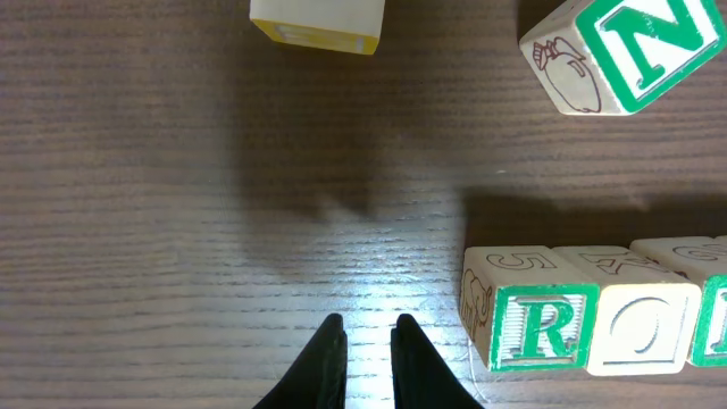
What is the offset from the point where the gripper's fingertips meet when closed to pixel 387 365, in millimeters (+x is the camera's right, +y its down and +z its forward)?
(9, 27, 44)

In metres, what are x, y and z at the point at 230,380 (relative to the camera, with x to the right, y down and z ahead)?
(-0.051, 0.066, 0.138)

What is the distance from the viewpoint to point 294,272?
128 millimetres

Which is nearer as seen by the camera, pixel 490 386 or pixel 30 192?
pixel 30 192

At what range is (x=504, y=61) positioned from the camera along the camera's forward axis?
115 mm

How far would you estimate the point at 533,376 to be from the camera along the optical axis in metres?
0.143

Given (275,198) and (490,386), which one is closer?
(275,198)

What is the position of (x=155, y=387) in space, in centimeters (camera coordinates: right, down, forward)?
(-7.9, 6.9, 13.7)

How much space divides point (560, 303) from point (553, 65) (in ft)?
0.220

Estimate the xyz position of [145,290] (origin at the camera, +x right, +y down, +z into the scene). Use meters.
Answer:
(-0.077, 0.030, 0.128)

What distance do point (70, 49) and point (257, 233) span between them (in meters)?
0.077

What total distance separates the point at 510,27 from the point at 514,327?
0.293 ft

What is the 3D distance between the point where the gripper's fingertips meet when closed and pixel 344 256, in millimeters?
37

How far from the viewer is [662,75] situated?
88 millimetres

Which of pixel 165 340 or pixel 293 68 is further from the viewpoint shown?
pixel 165 340

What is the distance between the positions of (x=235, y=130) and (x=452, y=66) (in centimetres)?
7.1

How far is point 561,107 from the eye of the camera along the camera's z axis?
0.379 ft

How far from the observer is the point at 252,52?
0.111m

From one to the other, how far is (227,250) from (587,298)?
11.2cm

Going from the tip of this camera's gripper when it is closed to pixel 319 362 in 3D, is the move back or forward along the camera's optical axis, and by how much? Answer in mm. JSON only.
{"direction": "back", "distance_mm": 25}

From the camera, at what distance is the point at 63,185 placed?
0.387 ft

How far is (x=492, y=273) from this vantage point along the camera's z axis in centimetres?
10.8

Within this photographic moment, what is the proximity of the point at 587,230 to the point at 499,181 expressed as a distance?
0.038 metres

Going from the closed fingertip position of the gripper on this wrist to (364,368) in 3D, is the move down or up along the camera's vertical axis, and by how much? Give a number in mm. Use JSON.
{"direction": "down", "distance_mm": 28}

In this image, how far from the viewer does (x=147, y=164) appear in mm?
117
